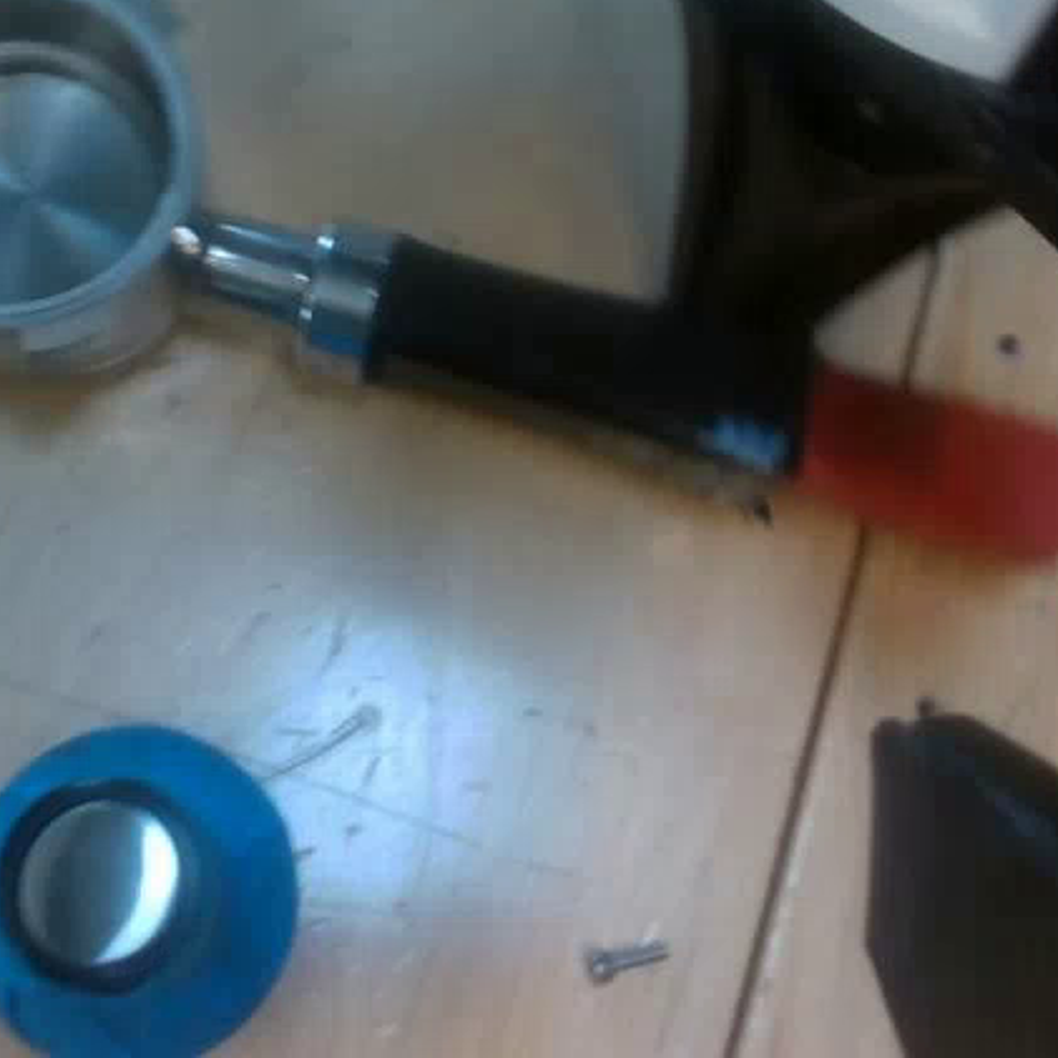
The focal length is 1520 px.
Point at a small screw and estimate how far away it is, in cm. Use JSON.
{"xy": [624, 961], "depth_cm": 24.5}
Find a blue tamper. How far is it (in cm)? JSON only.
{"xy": [126, 890], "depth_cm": 21.3}
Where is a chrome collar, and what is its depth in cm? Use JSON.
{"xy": [282, 292], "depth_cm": 24.9}
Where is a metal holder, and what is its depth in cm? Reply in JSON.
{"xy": [6, 157], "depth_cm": 24.6}
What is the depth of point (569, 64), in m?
0.287
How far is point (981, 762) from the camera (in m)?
0.105
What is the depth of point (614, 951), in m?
0.245
